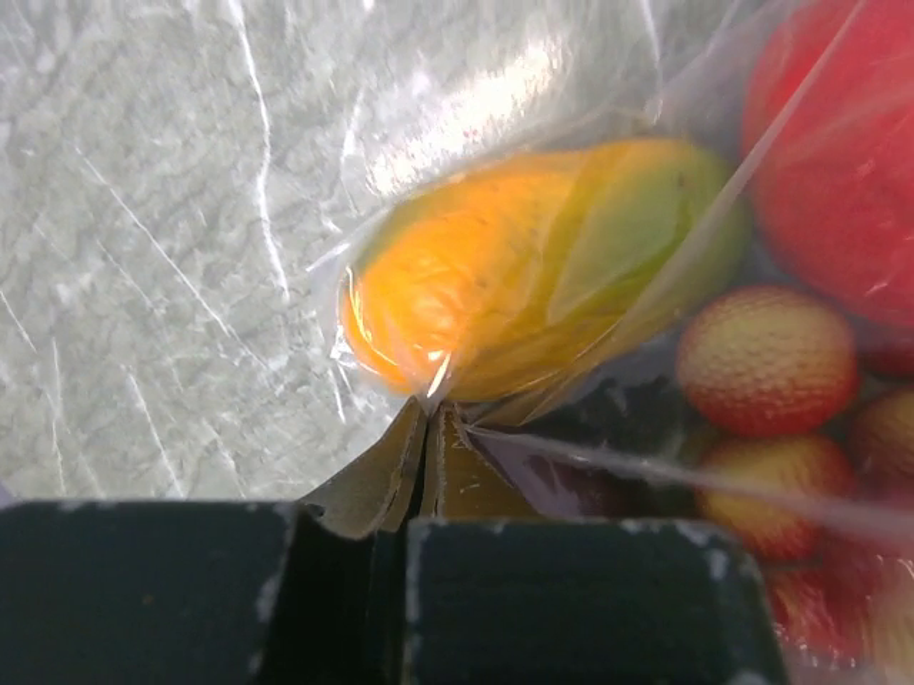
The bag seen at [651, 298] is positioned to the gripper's right.
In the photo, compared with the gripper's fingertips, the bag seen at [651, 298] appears higher.
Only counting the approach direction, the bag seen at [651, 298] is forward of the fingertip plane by 16mm.
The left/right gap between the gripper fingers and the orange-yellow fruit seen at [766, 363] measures 76mm right.
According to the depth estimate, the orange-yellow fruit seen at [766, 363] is 126mm from the camera.
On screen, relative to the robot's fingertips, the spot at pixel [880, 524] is lower.
